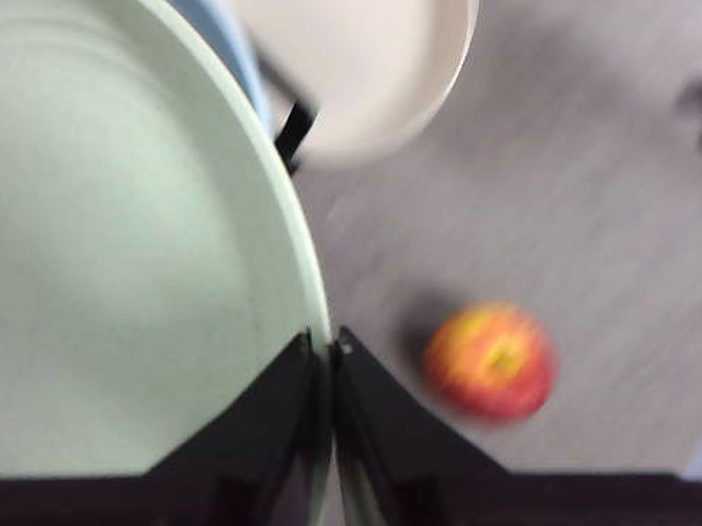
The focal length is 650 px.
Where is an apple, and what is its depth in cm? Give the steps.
Pixel: (488, 360)
Opposite edges: (436, 330), (550, 387)
Size in the image = √((550 − 436)² + (387 − 330)²) = 127 px
Real size ≈ 7.2 cm
Depth = focal length × real size / size in the image = 650 × 7.2 / 127 = 36.9 cm
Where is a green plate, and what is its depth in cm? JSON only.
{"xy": [88, 260], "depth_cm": 16.5}
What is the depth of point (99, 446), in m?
0.17
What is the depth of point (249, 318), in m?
0.15
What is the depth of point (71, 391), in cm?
17.4
